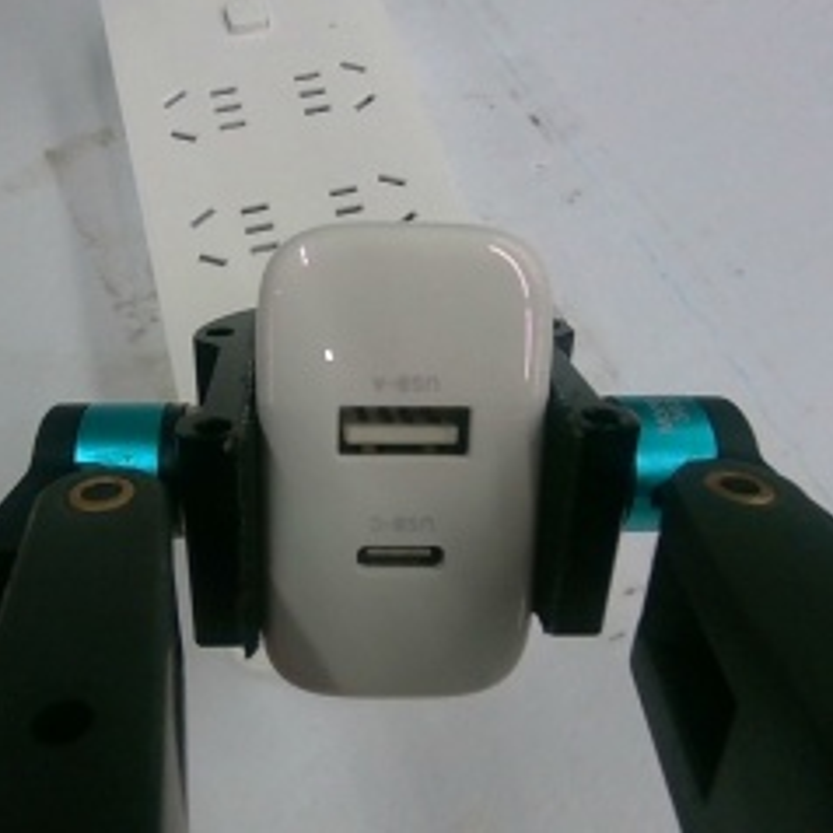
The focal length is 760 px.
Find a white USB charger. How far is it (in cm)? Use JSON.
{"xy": [404, 306], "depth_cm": 9.0}
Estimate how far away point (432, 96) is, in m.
0.256
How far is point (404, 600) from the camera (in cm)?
9.6
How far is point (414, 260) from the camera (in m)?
0.089
